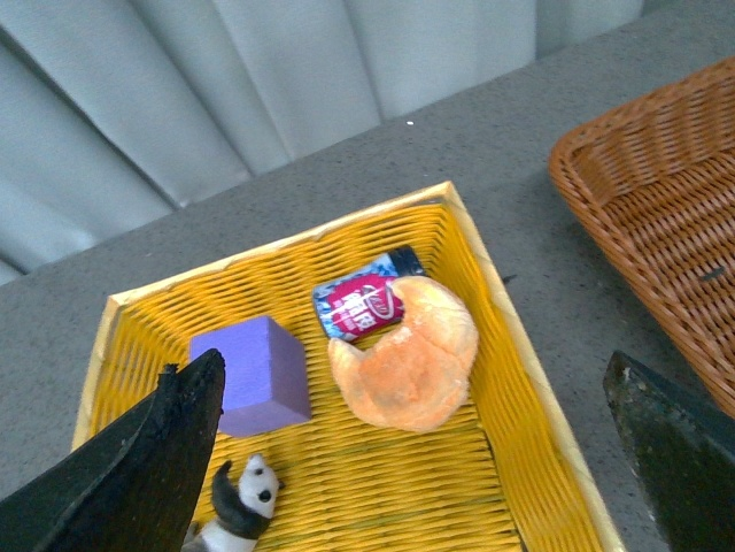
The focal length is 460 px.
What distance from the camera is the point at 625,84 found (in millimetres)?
401

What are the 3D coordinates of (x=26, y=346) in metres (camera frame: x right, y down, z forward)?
(-0.321, 0.060, 0.428)

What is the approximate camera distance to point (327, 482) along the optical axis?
29.4 centimetres

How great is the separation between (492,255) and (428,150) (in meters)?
0.129

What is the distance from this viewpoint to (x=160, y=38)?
338mm

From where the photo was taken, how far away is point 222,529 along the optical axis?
26.5 centimetres

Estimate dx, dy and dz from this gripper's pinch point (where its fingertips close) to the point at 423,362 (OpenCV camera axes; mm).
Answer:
(21, 26, 156)

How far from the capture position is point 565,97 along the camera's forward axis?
411 mm

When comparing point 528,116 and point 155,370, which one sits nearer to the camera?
point 155,370

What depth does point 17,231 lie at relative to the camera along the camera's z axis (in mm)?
448

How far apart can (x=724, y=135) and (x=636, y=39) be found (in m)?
0.156

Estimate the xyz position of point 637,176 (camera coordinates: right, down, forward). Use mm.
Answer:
(197, -78, 331)

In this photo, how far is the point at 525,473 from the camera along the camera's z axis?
0.243 meters

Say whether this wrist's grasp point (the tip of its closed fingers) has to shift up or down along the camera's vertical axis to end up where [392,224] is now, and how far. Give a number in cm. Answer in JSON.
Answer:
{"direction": "up", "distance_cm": 6.0}

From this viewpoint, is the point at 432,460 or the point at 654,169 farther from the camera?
the point at 654,169

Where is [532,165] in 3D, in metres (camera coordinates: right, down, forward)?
(0.138, -0.099, 0.383)

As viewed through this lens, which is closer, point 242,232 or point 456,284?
point 456,284

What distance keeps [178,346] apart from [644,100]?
1.259 feet

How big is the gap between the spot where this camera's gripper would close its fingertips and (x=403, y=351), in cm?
16.3

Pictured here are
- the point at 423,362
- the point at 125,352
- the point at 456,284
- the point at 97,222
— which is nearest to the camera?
the point at 423,362

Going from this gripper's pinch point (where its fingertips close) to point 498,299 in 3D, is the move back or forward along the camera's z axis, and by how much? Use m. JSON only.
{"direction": "forward", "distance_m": 0.161}

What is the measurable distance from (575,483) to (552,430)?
0.025m

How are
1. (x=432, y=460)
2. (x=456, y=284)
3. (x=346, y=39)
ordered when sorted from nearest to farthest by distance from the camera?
1. (x=432, y=460)
2. (x=456, y=284)
3. (x=346, y=39)

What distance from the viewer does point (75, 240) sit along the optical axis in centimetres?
46.9

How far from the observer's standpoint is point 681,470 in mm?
79

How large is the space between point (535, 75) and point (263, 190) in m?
0.284

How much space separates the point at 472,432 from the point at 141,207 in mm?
374
